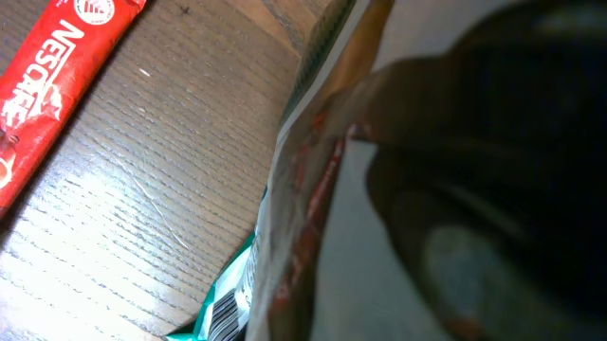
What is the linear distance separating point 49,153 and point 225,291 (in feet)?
0.356

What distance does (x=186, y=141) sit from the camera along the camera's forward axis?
15.6cm

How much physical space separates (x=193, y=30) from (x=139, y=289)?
5.34 inches

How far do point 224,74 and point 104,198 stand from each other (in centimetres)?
8.6

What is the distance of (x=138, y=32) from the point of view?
145mm

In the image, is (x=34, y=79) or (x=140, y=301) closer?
(x=34, y=79)

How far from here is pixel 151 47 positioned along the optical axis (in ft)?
0.483

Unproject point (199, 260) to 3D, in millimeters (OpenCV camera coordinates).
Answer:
(-55, 49, 166)

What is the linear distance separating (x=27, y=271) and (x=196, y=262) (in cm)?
7.9

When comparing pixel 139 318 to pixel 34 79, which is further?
pixel 139 318

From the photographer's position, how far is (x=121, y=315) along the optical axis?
0.526 feet

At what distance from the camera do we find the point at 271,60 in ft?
0.527

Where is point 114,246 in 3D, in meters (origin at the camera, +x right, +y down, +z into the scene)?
(-0.095, 0.039, 0.155)

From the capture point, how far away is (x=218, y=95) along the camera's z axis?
0.157m

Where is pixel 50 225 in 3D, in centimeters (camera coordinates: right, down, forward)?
(-12.1, 2.8, 14.8)

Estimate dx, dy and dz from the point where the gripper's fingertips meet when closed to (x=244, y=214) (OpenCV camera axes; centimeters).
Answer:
(-3.1, -1.0, 7.3)

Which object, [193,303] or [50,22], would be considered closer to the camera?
[50,22]

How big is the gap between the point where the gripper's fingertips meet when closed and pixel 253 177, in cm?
8.2

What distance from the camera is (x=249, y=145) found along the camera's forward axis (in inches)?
6.45

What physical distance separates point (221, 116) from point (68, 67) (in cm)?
6.8

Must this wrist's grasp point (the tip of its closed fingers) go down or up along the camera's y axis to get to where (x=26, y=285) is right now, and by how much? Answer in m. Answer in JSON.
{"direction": "down", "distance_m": 0.022}

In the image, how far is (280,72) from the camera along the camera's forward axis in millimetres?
162

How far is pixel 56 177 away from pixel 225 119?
8.4 cm

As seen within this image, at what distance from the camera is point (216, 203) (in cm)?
16.4
